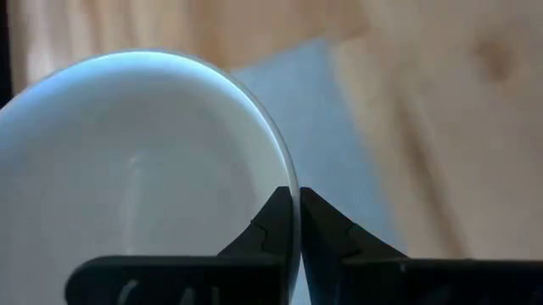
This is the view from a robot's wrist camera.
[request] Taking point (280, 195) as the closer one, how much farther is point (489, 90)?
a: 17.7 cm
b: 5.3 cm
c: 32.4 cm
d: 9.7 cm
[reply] d
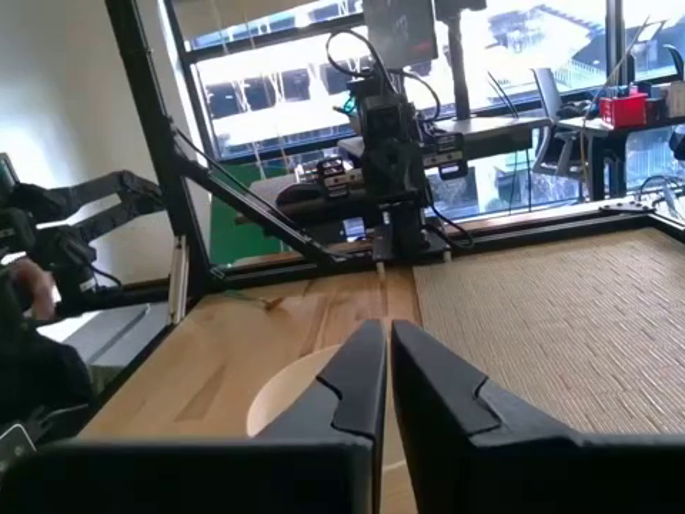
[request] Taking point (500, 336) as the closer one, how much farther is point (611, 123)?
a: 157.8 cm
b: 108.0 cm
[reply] a
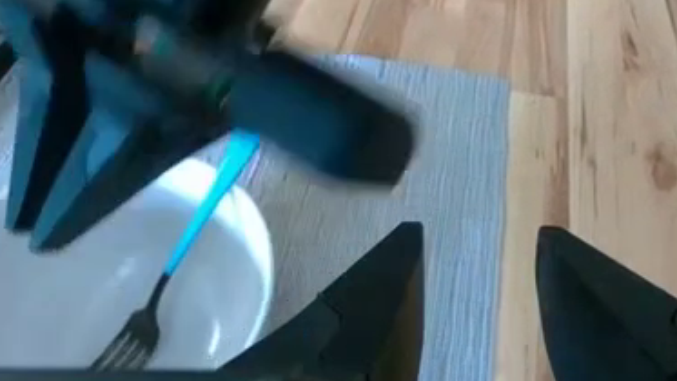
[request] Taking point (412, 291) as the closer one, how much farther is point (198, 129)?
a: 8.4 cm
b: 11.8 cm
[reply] b
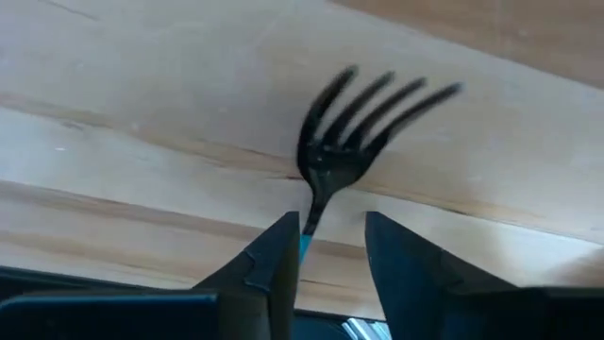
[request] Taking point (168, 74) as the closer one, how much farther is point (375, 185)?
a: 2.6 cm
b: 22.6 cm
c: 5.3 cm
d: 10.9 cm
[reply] a
